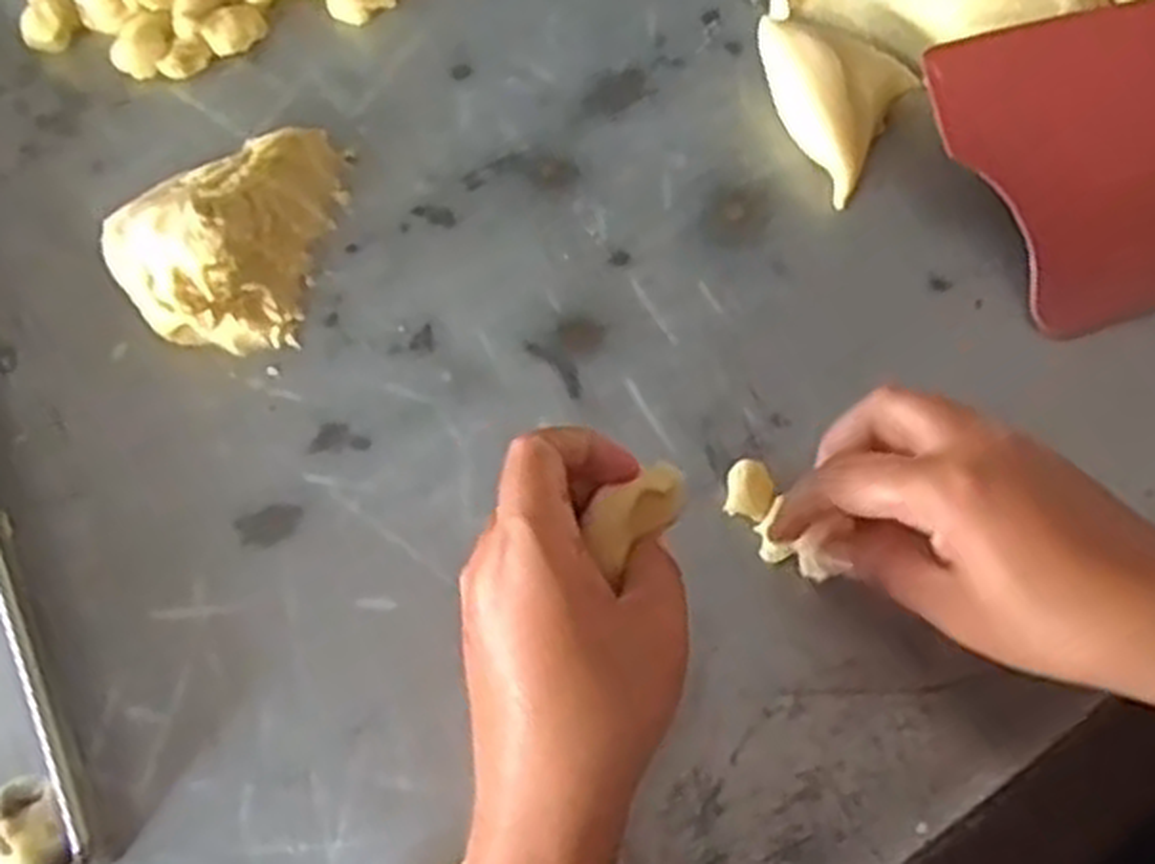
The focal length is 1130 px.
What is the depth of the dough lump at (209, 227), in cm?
50.4
